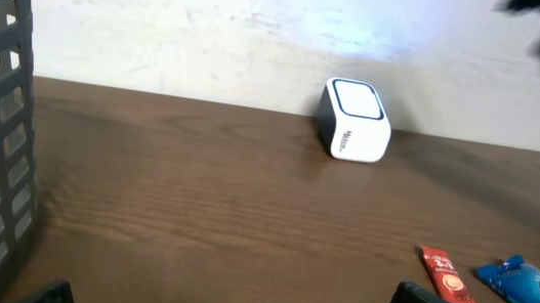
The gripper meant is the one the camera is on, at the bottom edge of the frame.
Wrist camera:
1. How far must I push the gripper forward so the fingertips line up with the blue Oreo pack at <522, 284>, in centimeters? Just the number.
16.8
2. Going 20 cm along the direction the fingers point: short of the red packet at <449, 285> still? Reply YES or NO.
NO
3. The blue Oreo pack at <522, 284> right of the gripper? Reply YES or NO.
YES
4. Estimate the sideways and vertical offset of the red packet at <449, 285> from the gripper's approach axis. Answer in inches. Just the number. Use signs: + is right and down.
(+8.2, +6.0)
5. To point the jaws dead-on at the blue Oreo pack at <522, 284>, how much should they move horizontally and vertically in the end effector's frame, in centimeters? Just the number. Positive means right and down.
(+27.7, +15.2)
